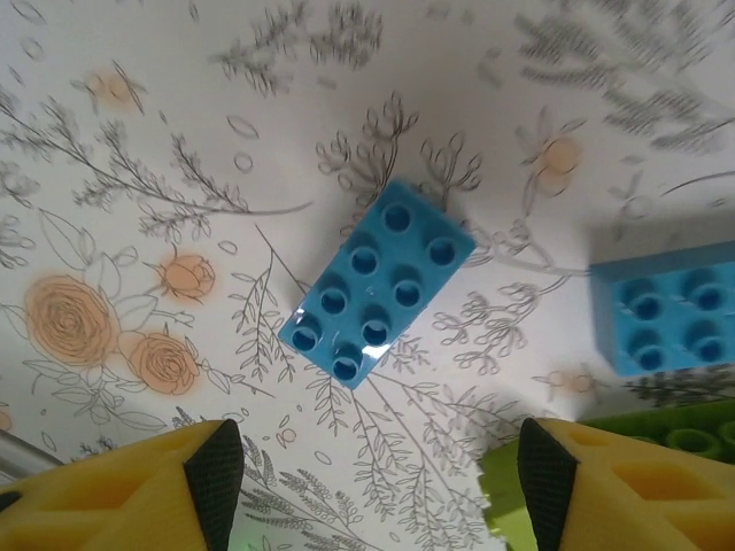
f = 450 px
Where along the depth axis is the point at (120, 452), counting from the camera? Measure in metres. 0.075 metres
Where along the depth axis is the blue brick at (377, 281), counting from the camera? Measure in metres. 0.136 metres
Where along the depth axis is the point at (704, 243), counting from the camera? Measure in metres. 0.141 metres
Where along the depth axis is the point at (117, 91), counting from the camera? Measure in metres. 0.149 metres
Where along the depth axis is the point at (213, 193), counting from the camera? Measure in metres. 0.155 metres
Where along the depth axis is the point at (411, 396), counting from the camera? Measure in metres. 0.168 metres
